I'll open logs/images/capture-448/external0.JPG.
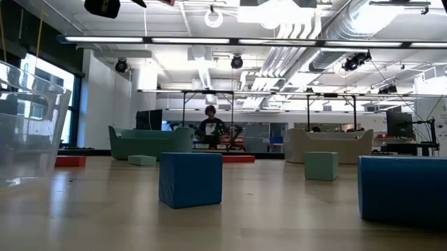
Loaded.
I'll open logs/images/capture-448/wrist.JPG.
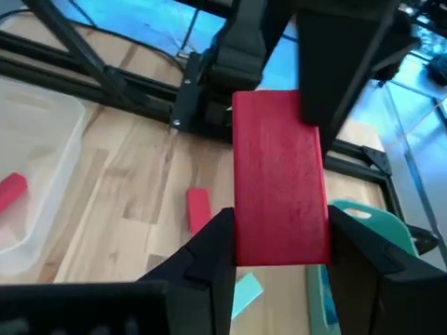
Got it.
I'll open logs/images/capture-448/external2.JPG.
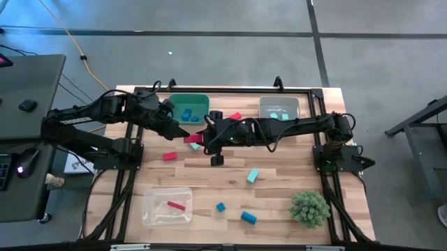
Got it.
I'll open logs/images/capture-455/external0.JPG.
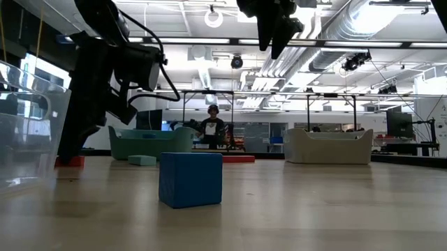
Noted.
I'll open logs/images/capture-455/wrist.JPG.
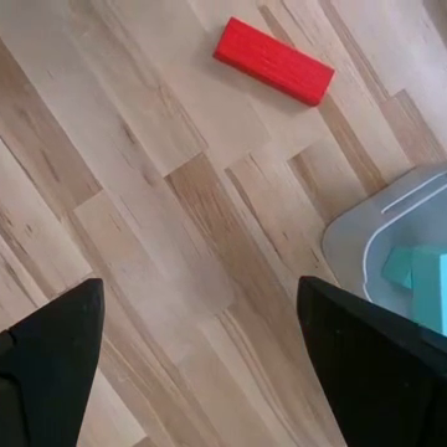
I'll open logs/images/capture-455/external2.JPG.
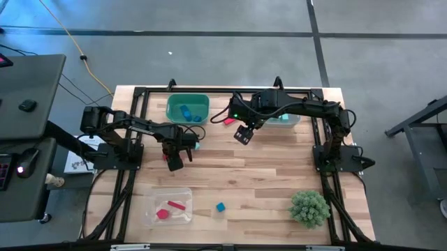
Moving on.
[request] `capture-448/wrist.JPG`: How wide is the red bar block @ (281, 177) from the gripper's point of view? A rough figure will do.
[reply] Around 29 millimeters, I'd say.
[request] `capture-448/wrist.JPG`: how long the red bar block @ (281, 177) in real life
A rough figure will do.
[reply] My estimate is 59 millimeters.
